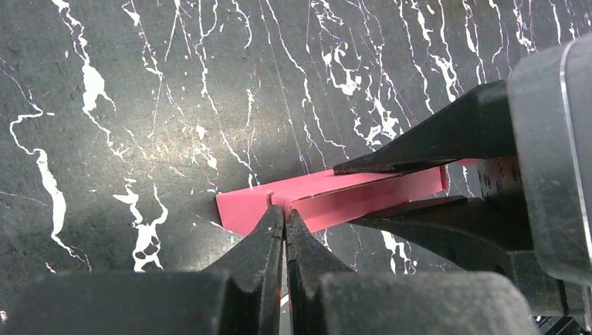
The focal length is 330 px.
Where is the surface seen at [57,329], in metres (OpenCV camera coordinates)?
(-0.022, 0.015, 0.029)

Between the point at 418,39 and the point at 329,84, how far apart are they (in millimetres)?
122

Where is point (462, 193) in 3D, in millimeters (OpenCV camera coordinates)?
(172, 27, 345)

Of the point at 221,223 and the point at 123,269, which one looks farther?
the point at 221,223

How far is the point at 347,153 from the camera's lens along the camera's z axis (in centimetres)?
28.1

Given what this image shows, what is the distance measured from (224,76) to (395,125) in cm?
16.2

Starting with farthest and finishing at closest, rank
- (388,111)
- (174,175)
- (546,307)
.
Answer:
(388,111) → (174,175) → (546,307)

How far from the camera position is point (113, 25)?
205 millimetres

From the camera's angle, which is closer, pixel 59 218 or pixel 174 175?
pixel 59 218

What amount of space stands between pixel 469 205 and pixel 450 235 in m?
0.041

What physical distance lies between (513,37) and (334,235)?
0.348m

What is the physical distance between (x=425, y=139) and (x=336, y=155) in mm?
138

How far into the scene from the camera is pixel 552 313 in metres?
0.098

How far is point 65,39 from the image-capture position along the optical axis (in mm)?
192

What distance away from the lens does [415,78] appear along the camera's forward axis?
32.6 centimetres

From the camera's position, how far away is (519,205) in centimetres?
12.0

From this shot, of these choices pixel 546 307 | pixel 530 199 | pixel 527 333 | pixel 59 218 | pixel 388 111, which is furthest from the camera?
pixel 388 111

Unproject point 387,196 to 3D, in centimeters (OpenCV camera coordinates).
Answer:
(5.0, 1.6, 18.2)

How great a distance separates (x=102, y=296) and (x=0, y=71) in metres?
0.213

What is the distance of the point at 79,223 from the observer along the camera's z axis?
0.188 m

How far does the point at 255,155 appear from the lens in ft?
0.795

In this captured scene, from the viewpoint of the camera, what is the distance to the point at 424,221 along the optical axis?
15.3cm

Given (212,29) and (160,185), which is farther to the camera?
(212,29)
